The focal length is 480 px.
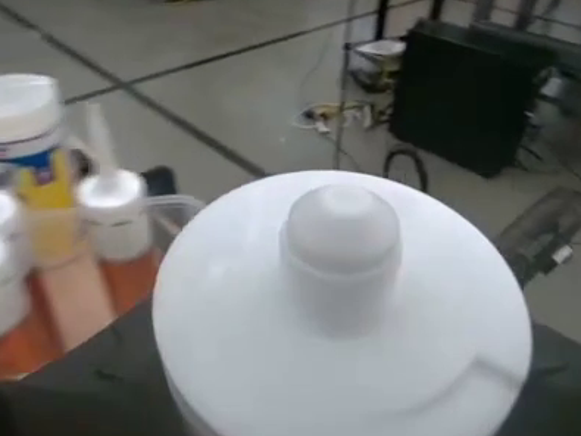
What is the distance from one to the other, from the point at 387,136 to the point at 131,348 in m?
2.56

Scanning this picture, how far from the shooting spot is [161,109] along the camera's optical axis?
2668mm

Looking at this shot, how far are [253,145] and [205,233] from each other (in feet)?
7.79

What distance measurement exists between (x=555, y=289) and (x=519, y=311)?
195.1cm

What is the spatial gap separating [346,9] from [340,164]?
241.8cm

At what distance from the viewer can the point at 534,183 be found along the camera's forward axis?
227.4 centimetres

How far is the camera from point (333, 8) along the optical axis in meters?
4.18

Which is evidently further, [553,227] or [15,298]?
[553,227]

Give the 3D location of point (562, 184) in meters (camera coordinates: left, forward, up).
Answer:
(-1.258, 2.277, 0.155)

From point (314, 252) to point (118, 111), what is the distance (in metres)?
2.82

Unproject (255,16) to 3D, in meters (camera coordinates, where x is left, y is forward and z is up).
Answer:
(0.304, 3.961, 1.699)

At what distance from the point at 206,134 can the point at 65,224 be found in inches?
78.76

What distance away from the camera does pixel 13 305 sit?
1.014 feet

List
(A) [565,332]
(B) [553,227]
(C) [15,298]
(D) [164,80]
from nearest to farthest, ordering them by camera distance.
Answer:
1. (C) [15,298]
2. (B) [553,227]
3. (A) [565,332]
4. (D) [164,80]

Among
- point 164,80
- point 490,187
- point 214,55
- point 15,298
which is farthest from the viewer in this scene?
point 214,55

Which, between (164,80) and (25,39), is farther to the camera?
(25,39)

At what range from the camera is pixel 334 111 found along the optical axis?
2.71m

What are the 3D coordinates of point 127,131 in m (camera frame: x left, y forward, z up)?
(0.869, 2.464, 0.457)

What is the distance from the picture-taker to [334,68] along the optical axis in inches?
125.40

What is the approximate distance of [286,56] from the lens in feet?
10.87

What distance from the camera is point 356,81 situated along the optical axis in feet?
9.82

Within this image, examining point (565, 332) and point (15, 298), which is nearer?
point (15, 298)

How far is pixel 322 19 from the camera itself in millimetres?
3936
